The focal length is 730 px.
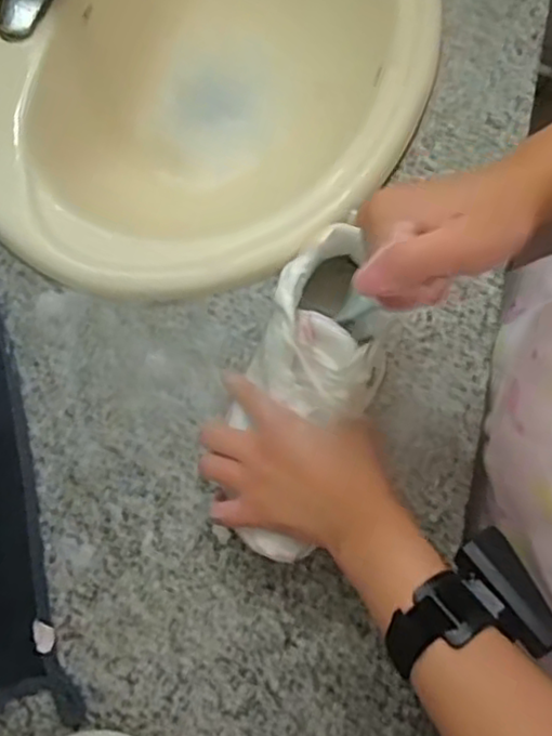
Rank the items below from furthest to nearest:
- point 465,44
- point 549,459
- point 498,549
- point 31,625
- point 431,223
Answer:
point 465,44 > point 31,625 > point 498,549 > point 549,459 > point 431,223

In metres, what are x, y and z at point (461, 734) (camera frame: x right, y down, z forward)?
(0.090, 0.174, 0.382)

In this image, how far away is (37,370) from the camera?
59.5 centimetres

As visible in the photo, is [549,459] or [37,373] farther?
[37,373]

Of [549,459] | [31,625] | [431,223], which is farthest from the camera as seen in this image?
[31,625]

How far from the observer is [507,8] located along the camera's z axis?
2.107 feet

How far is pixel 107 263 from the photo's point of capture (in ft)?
1.979

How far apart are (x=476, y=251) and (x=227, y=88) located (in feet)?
1.612

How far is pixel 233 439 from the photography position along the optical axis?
519 millimetres

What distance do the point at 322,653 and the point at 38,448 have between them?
262 millimetres

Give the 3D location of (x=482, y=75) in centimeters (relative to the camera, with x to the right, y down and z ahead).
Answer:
(18.8, -26.8, 63.4)

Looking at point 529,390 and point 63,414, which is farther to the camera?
point 63,414

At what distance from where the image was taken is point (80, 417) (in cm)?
59.0

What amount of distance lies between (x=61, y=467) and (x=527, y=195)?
16.00 inches

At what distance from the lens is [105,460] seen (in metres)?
0.583

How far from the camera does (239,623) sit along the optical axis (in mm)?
559

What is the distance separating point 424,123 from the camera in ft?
2.051

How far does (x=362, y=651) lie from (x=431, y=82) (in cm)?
47.2

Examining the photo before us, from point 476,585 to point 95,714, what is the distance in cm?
29.0

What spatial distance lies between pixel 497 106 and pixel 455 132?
0.156 ft

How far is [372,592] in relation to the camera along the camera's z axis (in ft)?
1.433

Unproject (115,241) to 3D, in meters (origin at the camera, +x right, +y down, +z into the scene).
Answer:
(-0.138, -0.110, 0.612)

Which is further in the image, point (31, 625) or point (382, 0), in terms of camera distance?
point (382, 0)
